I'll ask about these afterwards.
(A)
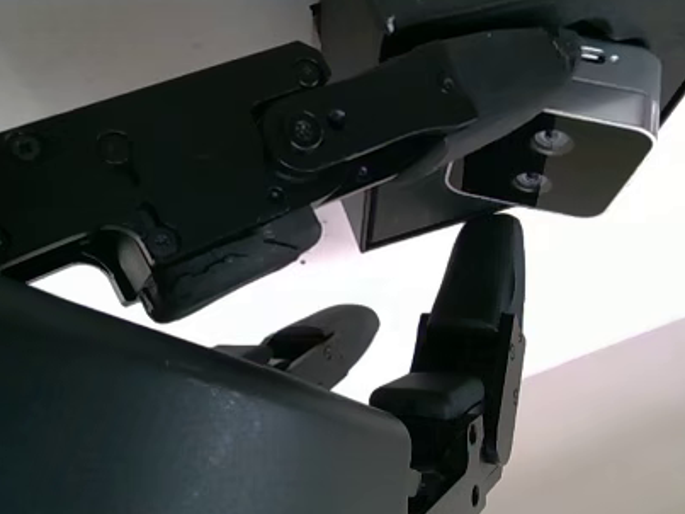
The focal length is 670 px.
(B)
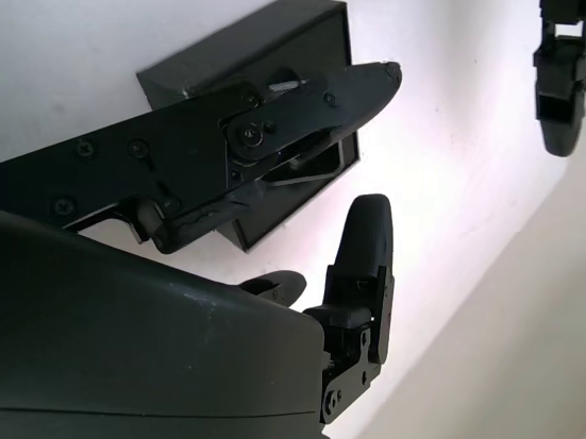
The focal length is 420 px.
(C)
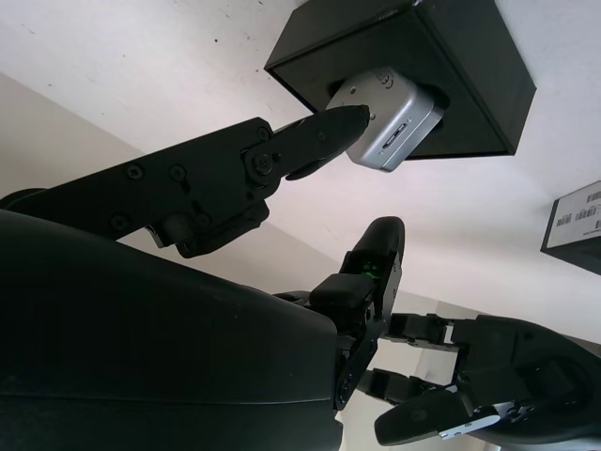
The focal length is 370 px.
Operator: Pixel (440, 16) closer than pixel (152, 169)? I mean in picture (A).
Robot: no
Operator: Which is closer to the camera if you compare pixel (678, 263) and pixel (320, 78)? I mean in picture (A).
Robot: pixel (320, 78)
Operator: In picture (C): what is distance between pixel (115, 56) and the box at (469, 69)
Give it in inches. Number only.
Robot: 12.5
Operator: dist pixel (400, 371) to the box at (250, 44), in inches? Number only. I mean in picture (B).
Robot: 23.1
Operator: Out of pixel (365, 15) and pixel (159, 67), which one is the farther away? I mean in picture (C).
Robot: pixel (159, 67)
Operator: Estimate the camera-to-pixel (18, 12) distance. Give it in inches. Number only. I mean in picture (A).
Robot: 5.1
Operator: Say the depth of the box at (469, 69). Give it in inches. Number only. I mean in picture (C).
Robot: 5.1
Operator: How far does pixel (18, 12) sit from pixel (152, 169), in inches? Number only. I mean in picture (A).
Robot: 2.7
